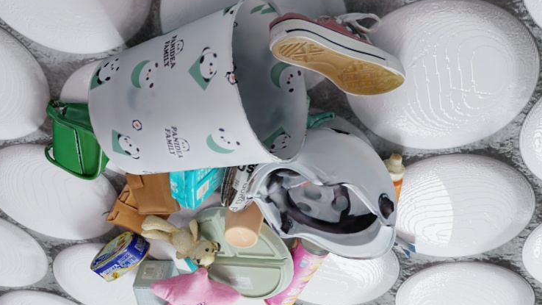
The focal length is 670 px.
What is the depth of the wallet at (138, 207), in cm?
130.2
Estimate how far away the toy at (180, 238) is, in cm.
128.8
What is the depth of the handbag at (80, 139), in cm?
116.3
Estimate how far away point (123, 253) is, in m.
1.365
